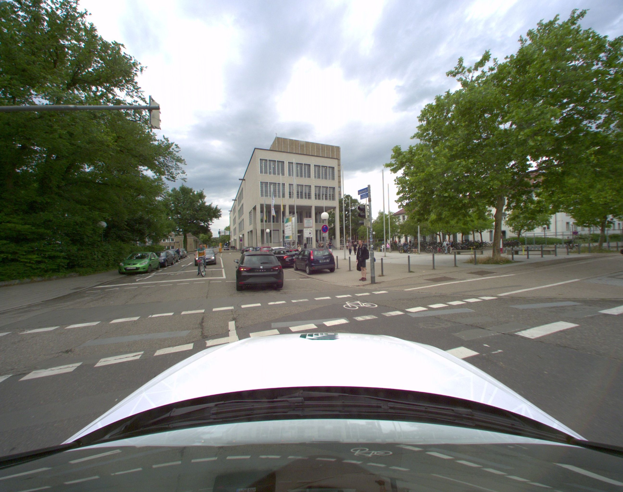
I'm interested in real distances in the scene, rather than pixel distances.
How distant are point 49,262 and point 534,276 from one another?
24.2 m

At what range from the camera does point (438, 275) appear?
10.5 meters

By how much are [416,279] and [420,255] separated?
63.0ft

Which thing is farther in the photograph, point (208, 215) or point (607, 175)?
point (208, 215)

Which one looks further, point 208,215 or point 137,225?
point 208,215

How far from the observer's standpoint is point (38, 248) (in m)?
12.6

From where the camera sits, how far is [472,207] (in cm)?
1583

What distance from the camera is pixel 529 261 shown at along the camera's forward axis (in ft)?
45.8

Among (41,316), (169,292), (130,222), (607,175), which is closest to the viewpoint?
(41,316)

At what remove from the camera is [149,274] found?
15.5 meters

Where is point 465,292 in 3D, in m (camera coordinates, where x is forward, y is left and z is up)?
(7.41, -4.75, -1.49)

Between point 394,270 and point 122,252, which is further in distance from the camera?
point 122,252

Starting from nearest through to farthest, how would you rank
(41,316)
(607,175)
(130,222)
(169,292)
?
(41,316) < (169,292) < (607,175) < (130,222)

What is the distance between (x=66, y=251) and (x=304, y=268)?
14382mm

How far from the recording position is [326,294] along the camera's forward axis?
24.6 ft

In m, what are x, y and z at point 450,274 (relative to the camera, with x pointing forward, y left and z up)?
(10.42, -6.00, -1.33)

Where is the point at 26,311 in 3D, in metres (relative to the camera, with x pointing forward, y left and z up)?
(6.69, 8.32, -1.89)

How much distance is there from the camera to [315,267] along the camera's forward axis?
1289cm

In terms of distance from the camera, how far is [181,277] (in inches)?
519

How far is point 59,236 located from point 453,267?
73.5 feet

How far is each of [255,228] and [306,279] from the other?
3825 centimetres

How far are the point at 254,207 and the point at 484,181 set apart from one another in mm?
40007

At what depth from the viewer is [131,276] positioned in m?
14.9
